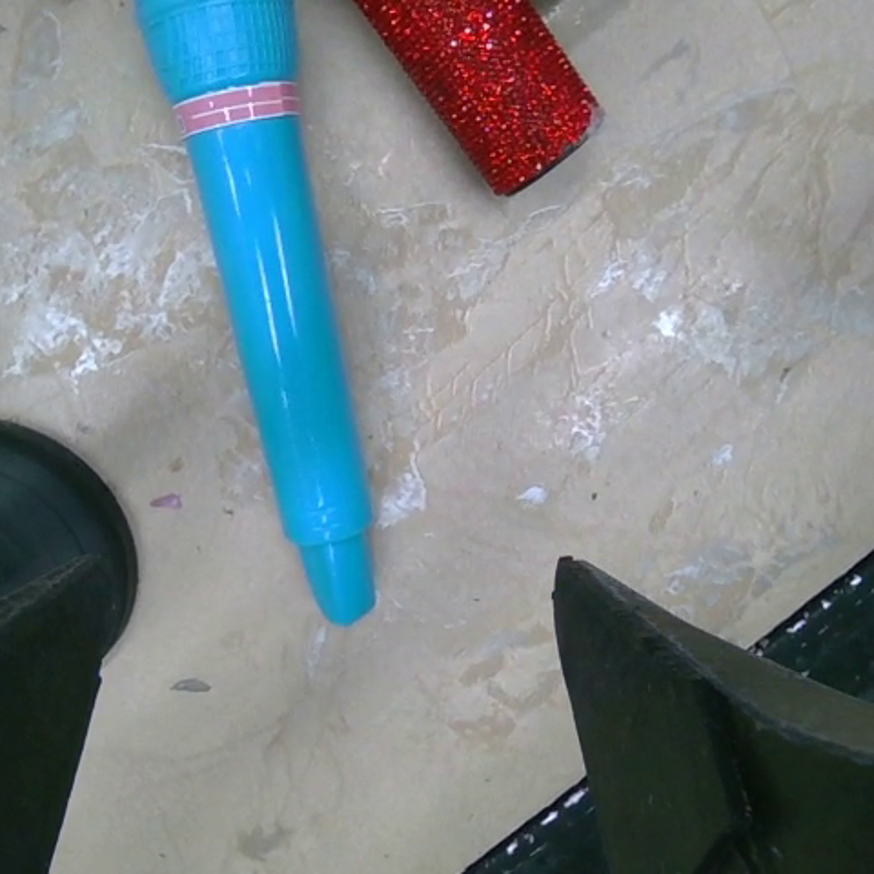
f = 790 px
For the fingertips to be even with the red-glitter microphone at <477, 50>, the arm must advance 14.3 centimetres.
With the gripper as reference, the light blue microphone at <219, 40> sits to the left.
The distance between the lens and the light blue microphone at <219, 40> is 20.7 centimetres.
Measured left/right from the fingertips, the red-glitter microphone at <477, 50> sits 3.7 centimetres right.
